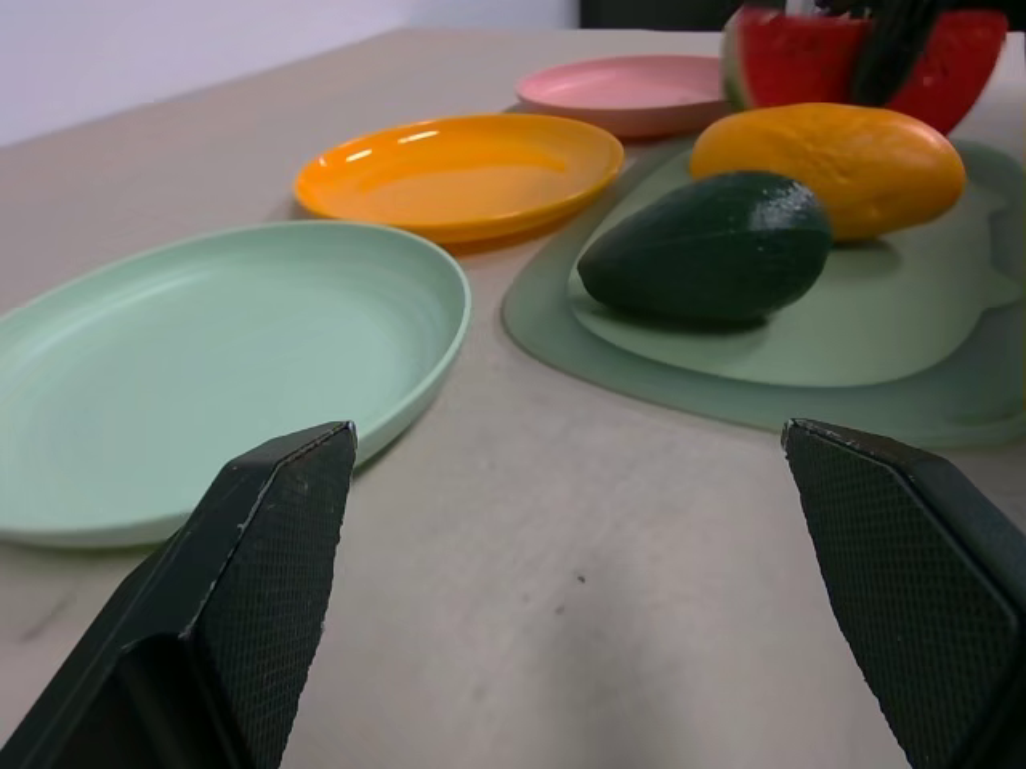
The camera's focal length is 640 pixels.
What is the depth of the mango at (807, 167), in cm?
25.3
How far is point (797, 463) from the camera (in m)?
0.10
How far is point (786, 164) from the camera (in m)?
0.26
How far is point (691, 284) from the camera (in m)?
0.21
